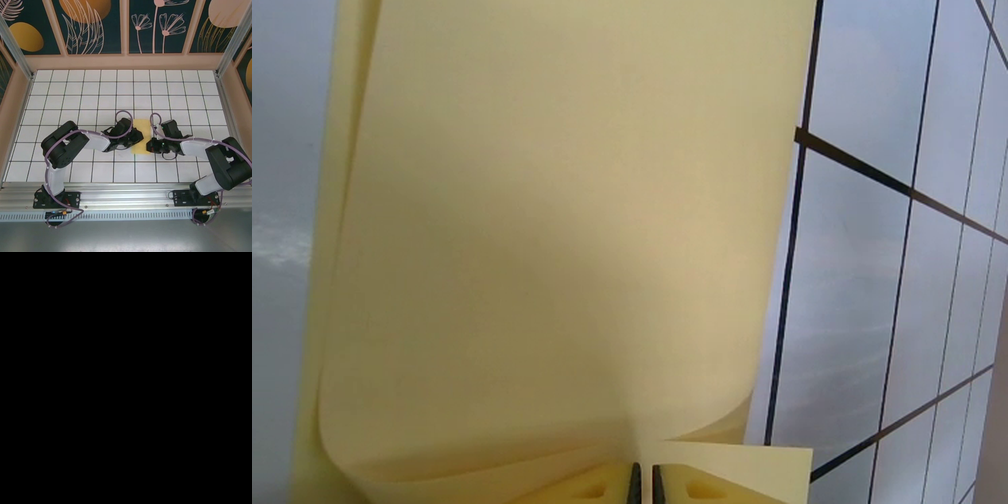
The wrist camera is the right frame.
Please find the distance between the paper at (575, 209) and the gripper's fingertips.
Answer:
50 millimeters.
